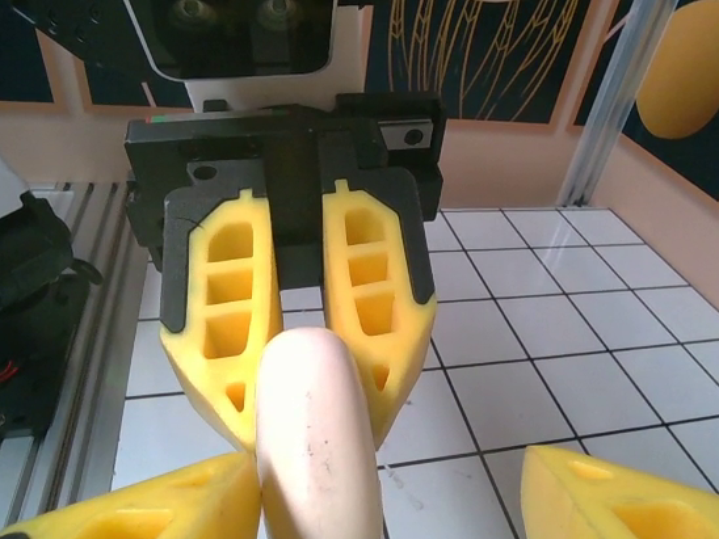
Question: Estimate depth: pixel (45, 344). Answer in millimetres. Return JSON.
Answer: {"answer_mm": 463}

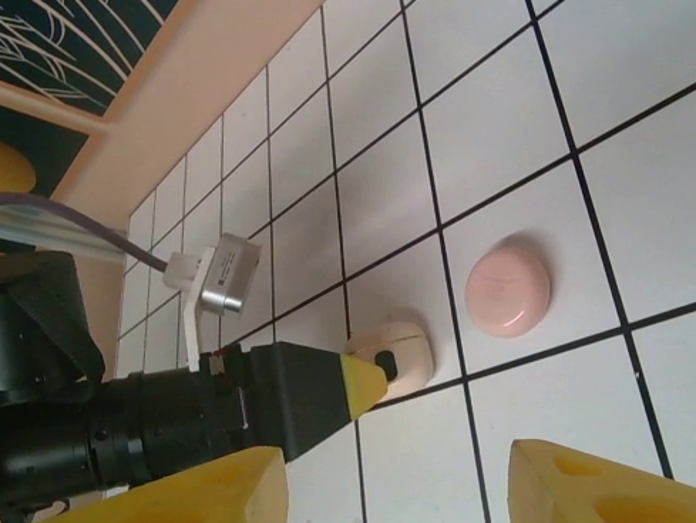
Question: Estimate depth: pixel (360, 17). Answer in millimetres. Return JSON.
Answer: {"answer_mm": 499}

